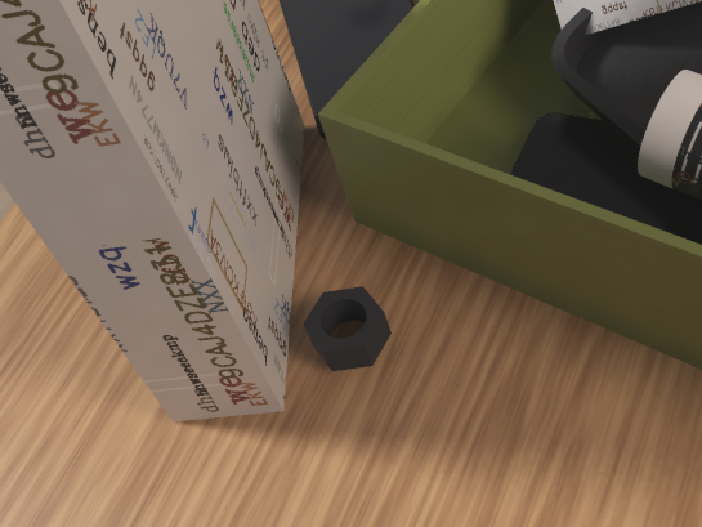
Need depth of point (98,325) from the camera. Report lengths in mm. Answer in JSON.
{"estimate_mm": 522}

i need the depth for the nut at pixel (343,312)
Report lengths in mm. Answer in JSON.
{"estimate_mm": 484}

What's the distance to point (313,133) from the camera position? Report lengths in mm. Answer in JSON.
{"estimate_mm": 571}

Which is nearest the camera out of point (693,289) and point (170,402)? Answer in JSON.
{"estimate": "point (693,289)"}

